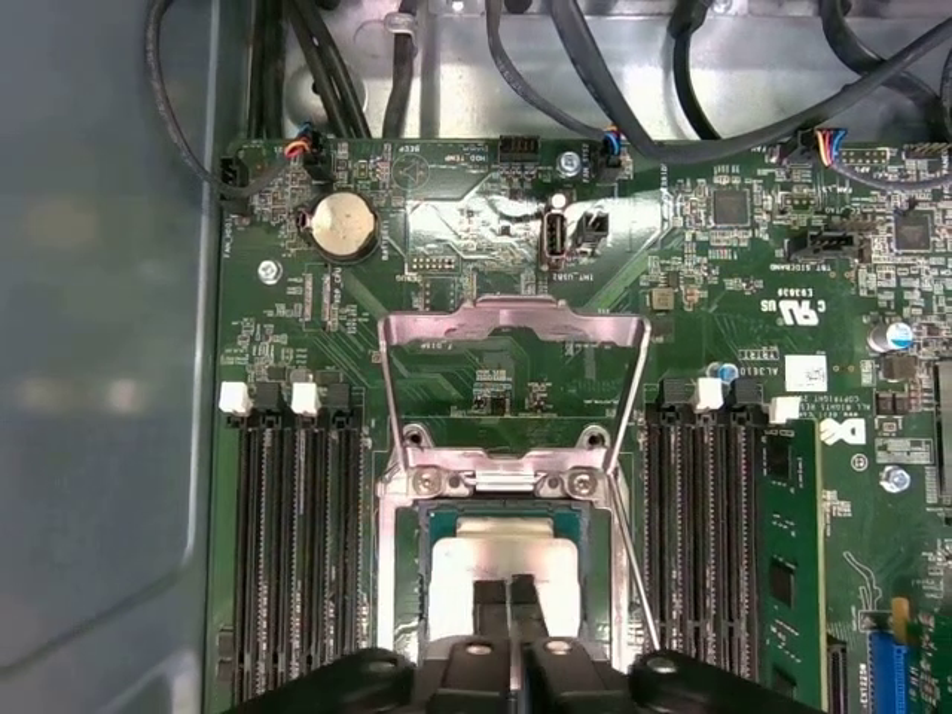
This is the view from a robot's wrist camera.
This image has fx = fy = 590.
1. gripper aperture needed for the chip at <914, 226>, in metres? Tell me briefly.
Best guess: 0.012 metres.
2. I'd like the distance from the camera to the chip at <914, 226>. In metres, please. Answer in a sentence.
It's roughly 0.186 metres from the lens.
